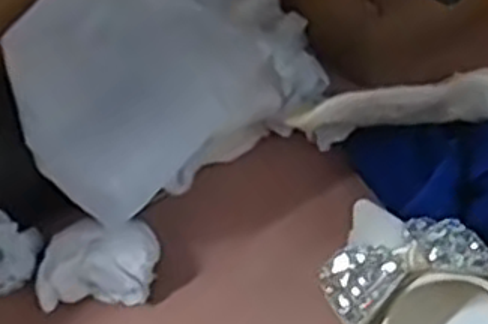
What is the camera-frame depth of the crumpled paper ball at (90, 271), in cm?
51.9
